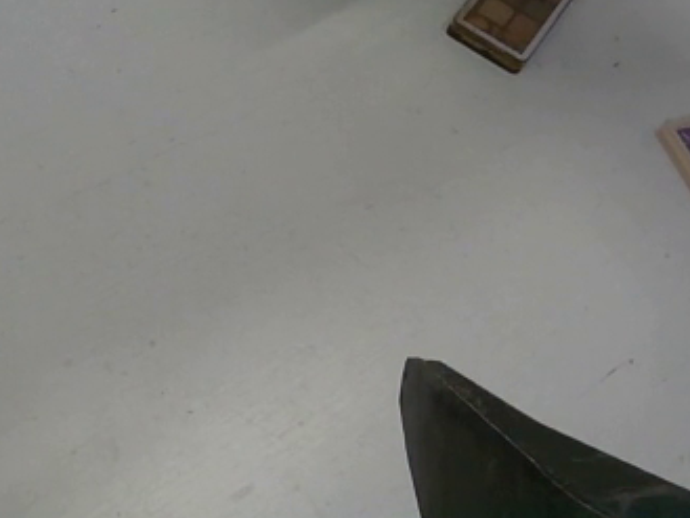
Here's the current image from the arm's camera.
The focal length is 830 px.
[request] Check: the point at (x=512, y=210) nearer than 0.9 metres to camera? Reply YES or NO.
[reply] YES.
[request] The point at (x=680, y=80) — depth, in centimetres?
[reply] 55.8
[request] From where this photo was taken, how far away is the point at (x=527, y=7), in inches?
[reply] 21.6
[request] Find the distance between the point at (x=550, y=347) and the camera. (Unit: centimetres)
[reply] 44.4
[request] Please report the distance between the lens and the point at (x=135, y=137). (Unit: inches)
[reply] 17.4
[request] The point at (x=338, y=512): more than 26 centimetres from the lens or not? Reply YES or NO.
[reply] YES.
